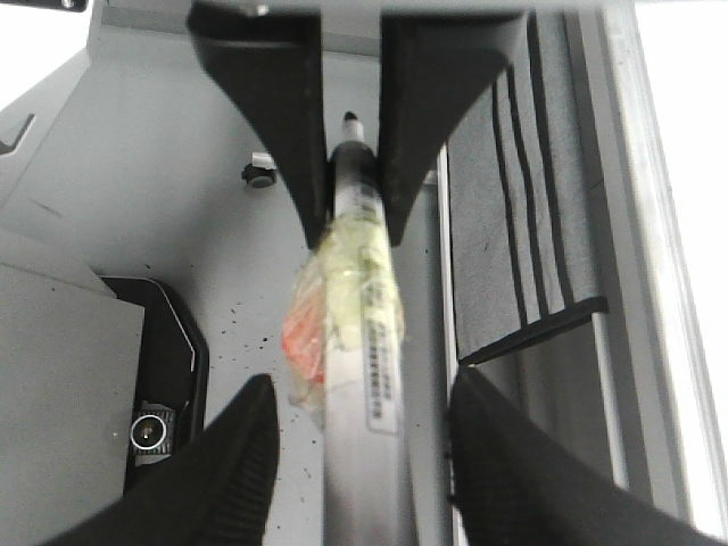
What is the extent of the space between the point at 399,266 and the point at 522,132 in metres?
0.639

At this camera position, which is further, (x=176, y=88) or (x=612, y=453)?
(x=176, y=88)

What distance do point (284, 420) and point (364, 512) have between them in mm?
976

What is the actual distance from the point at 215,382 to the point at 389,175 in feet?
3.123

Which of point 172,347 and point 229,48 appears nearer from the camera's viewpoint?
point 229,48

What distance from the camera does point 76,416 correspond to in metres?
0.660

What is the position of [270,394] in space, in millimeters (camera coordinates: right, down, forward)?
(-18, 25, 103)

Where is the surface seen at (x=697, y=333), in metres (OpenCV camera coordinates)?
(0.168, 0.037, 0.287)

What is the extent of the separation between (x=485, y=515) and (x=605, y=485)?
2.6cm

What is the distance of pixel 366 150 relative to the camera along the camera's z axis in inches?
5.74

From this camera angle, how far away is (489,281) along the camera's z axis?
23.04 inches

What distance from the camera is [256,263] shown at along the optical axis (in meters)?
1.099

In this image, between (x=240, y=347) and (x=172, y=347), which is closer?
(x=172, y=347)

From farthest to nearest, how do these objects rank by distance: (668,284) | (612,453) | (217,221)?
(217,221) > (612,453) > (668,284)

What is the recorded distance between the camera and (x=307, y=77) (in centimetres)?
10.4

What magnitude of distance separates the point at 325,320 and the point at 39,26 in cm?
38.9

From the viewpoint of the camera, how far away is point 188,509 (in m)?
0.069

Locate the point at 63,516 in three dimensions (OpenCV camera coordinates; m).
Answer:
(-0.343, 0.287, 0.630)

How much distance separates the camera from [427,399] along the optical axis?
42.37 inches

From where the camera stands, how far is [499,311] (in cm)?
55.8

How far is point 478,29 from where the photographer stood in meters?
0.098

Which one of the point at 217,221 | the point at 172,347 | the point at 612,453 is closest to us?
the point at 612,453

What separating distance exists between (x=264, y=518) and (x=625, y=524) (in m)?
0.063
